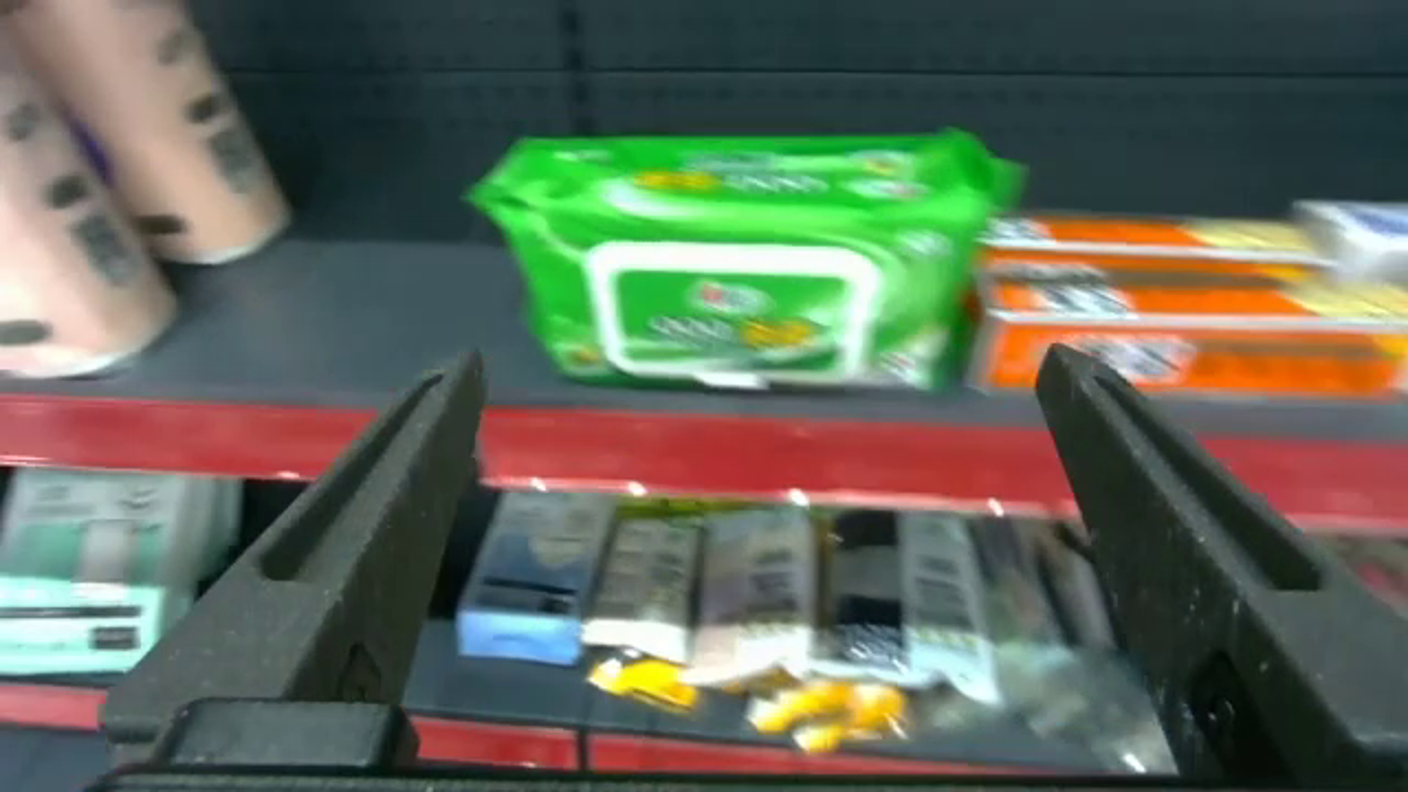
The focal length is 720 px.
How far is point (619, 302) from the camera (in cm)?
32.4
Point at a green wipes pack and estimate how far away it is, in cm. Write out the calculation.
Location: (744, 262)
Opposite edges: (743, 139), (748, 385)
Apparent size = √((748 − 743)² + (385 − 139)²) = 246 px
True size ≈ 11.4 cm
Distance = focal length × true size / apparent size = 720 × 11.4 / 246 = 33.4 cm
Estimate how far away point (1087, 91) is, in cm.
52.8
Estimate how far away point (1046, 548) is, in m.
0.780
